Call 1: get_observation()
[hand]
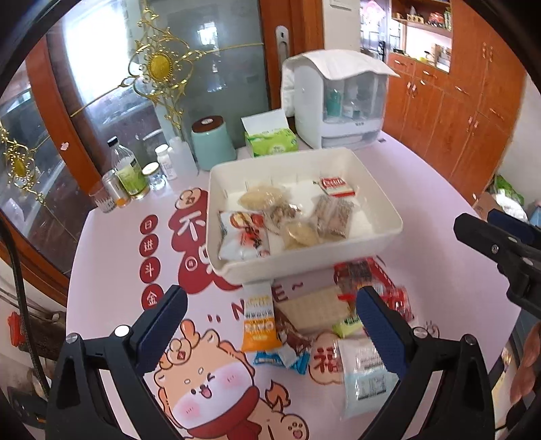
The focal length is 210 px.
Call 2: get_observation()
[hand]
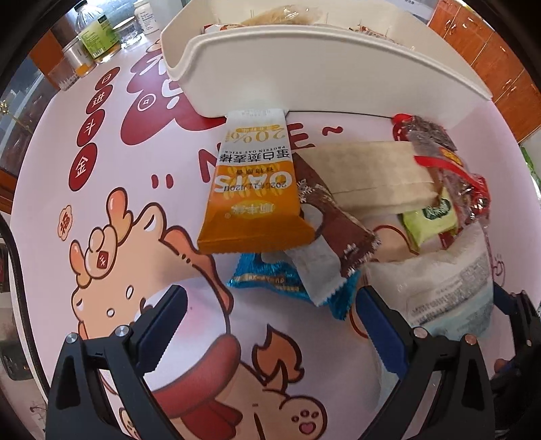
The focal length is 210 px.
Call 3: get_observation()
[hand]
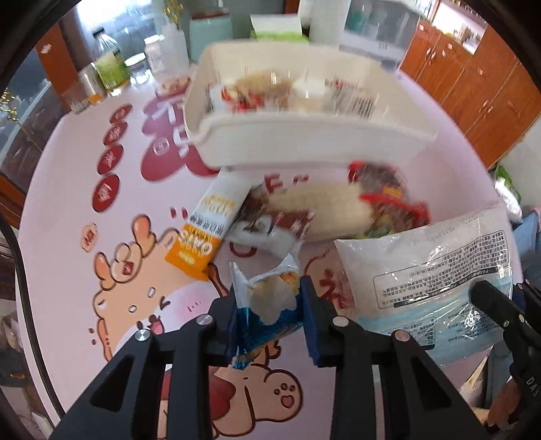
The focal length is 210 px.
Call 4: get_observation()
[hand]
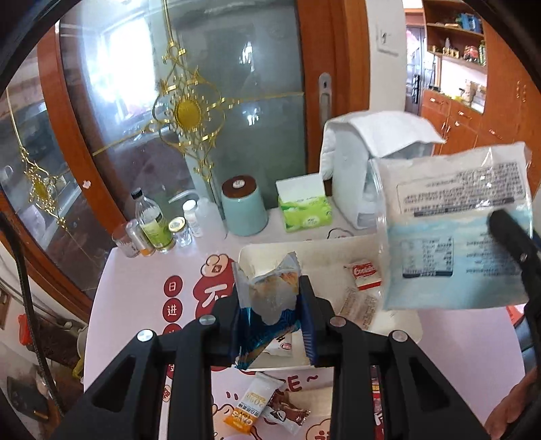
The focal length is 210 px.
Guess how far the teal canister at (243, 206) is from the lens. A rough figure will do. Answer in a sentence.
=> The teal canister at (243, 206) has a depth from the camera of 48 cm.
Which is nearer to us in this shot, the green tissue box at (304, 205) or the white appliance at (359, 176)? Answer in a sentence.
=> Of the green tissue box at (304, 205) and the white appliance at (359, 176), the shallower in depth is the white appliance.
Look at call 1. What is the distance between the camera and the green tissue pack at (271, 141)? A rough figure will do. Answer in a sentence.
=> Judging by eye, the green tissue pack at (271, 141) is 51 cm from the camera.
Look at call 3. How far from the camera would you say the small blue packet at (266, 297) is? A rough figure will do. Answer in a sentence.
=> The small blue packet at (266, 297) is at a depth of 9 cm.
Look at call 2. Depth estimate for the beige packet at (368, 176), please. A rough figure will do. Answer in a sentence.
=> The scene depth at the beige packet at (368, 176) is 12 cm.
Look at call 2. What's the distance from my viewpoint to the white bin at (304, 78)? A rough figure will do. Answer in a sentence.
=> Judging by eye, the white bin at (304, 78) is 11 cm from the camera.
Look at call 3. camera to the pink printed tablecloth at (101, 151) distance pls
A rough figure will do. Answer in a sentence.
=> The range from the camera to the pink printed tablecloth at (101, 151) is 24 cm.
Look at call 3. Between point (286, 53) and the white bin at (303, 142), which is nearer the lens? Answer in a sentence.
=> When the white bin at (303, 142) and point (286, 53) are compared by distance to the camera, the closer is the white bin at (303, 142).
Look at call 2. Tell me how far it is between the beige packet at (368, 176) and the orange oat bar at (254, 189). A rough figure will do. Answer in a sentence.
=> From the beige packet at (368, 176) to the orange oat bar at (254, 189) it is 8 cm.
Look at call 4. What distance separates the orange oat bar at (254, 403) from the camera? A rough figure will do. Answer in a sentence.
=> The distance from the camera to the orange oat bar at (254, 403) is 25 cm.
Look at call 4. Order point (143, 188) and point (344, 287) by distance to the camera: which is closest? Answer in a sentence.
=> Of point (143, 188) and point (344, 287), the one in front from the camera's view is point (344, 287).
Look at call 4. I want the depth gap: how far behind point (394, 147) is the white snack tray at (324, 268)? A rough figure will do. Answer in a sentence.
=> The depth offset of the white snack tray at (324, 268) relative to point (394, 147) is 11 cm.
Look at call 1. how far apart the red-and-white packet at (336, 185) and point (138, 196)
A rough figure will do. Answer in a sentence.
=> The segment joining the red-and-white packet at (336, 185) and point (138, 196) has a length of 52 cm.
